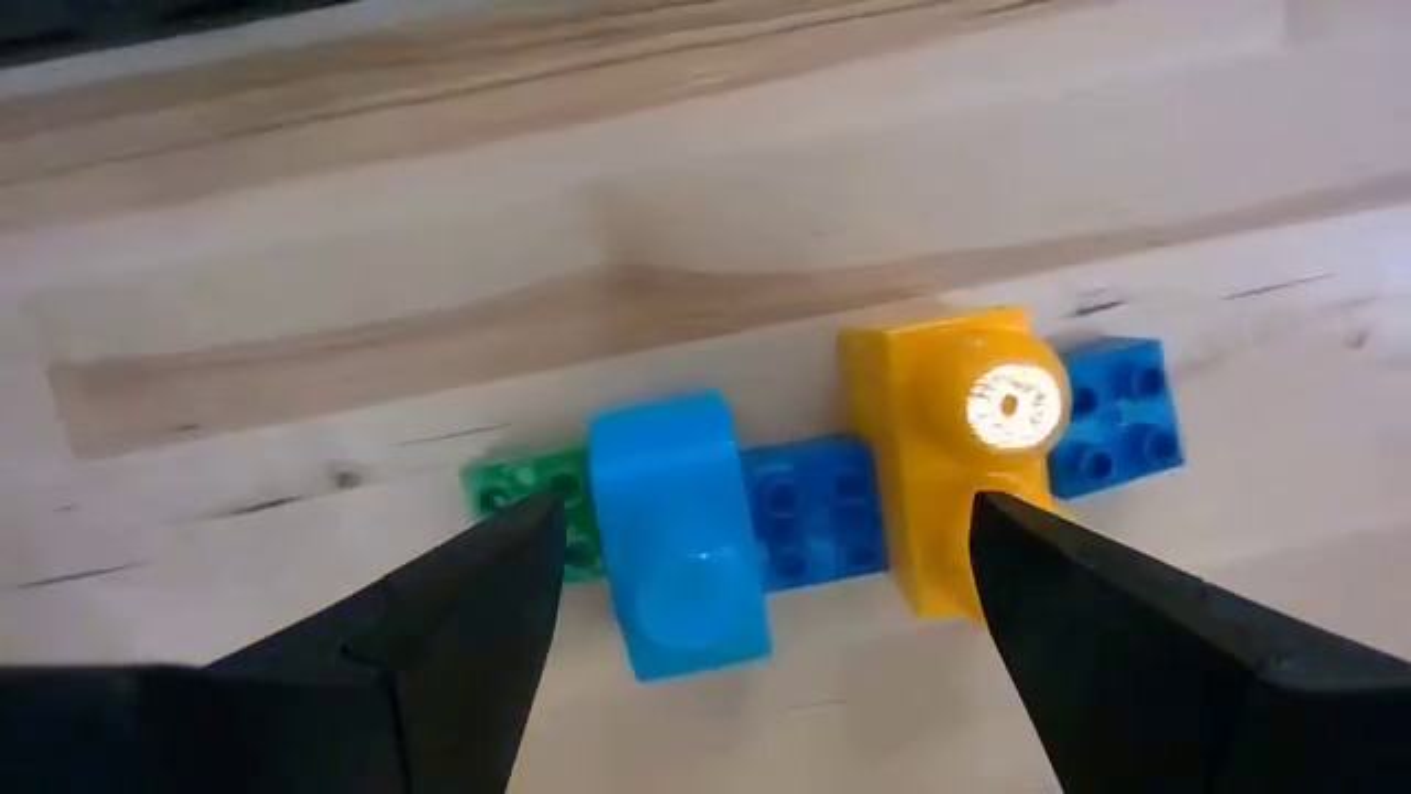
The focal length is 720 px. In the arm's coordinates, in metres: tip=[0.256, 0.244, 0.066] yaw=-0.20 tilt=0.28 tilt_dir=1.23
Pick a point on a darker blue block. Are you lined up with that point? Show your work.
Darker blue block: pixel (810, 508)
Spot straight below the gripper: (751, 479)
Error right in the picture ≈ 0.016 m
Error up in the picture ≈ -0.011 m
Picture right, in the arm's axes = (cos(yaw), sin(yaw)) = (cos(-0.20), sin(-0.20)) = (0.980, -0.199)
Picture up, in the arm's axes = (-sin(yaw), cos(yaw)) = (0.199, 0.980)
Move = error right × picture right + error up × picture up = 0.016 × (0.980, -0.199) + (-0.011) × (0.199, 0.980) = (0.013, -0.014) m
Goal = tip + move = (0.256, 0.244) + (0.013, -0.014) = (0.269, 0.230) m
Distance to move = √(0.013² + (-0.014)²) = 0.019 m
Lined up (within 0.02 m)? 0.019 < 0.02, so yes
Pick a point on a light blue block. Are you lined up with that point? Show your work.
Light blue block: pixel (680, 530)
Spot straight below the gripper: (751, 479)
Error right in the picture ≈ -0.014 m
Error up in the picture ≈ -0.009 m
Picture right, in the arm's axes = (cos(yaw), sin(yaw)) = (cos(-0.20), sin(-0.20)) = (0.980, -0.199)
Picture up, in the arm's axes = (-sin(yaw), cos(yaw)) = (0.199, 0.980)
Move = error right × picture right + error up × picture up = -0.014 × (0.980, -0.199) + (-0.009) × (0.199, 0.980) = (-0.016, -0.006) m
Goal = tip + move = (0.256, 0.244) + (-0.016, -0.006) = (0.240, 0.238) m
Distance to move = √((-0.016)² + (-0.006)²) = 0.017 m
Lined up (within 0.02 m)? 0.017 < 0.02, so yes
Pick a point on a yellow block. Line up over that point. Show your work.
Yellow block: pixel (938, 451)
Spot straight below the gripper: (751, 479)
Error right in the picture ≈ 0.040 m
Error up in the picture ≈ 0.006 m
Picture right, in the arm's axes = (cos(yaw), sin(yaw)) = (cos(-0.20), sin(-0.20)) = (0.980, -0.199)
Picture up, in the arm's axes = (-sin(yaw), cos(yaw)) = (0.199, 0.980)
Move = error right × picture right + error up × picture up = 0.040 × (0.980, -0.199) + 0.006 × (0.199, 0.980) = (0.040, -0.002) m
Goal = tip + move = (0.256, 0.244) + (0.040, -0.002) = (0.296, 0.242) m
Distance to move = √(0.040² + (-0.002)²) = 0.040 m
Lined up before the move (within 0.02 m)? 0.040 ≥ 0.02, so no
